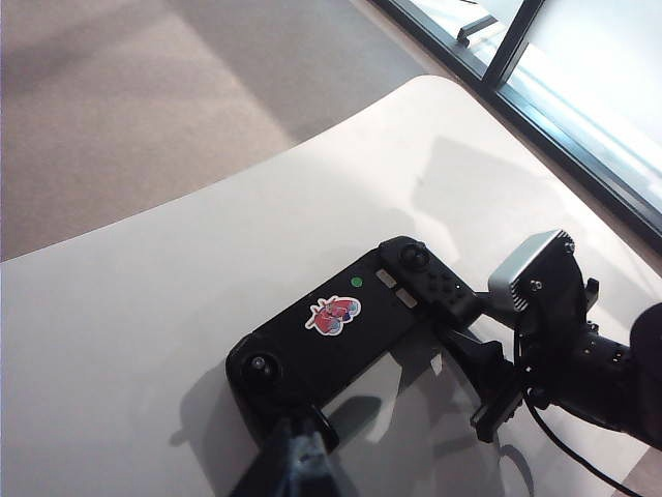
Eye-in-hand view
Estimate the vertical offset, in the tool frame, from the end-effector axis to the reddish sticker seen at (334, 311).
down 0.16 meters

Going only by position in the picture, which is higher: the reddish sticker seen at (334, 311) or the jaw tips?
the reddish sticker seen at (334, 311)

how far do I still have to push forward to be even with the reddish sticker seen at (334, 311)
about 0.26 meters

